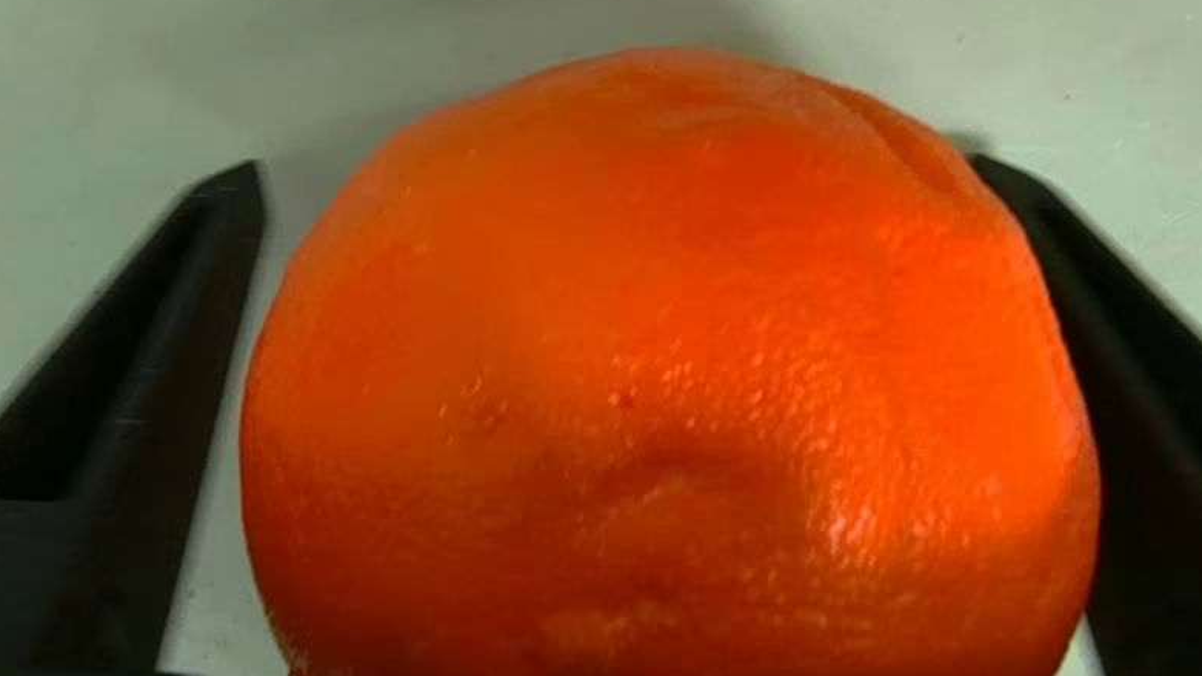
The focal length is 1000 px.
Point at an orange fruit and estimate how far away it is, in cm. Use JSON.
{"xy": [670, 461], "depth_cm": 6.0}
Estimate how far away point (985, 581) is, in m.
0.06
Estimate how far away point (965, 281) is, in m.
0.07
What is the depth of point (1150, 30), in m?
0.12
